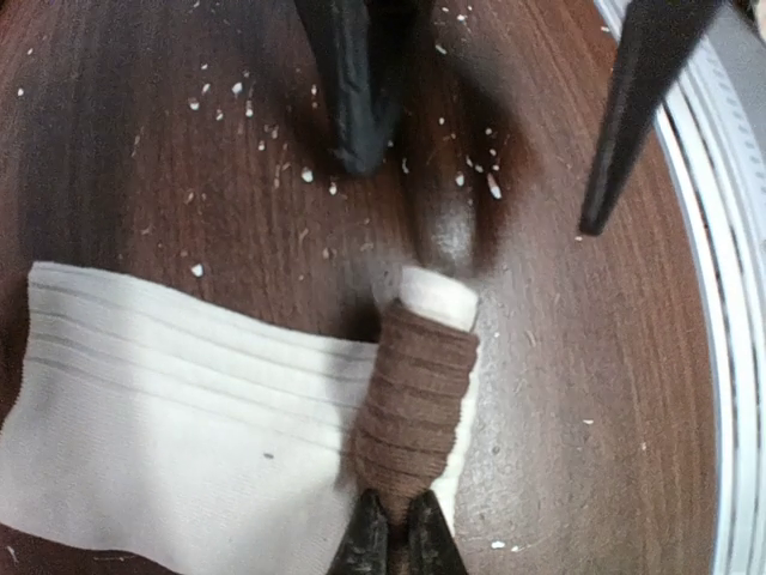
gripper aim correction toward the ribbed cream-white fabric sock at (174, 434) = left: 60 millimeters, up: 15 millimeters
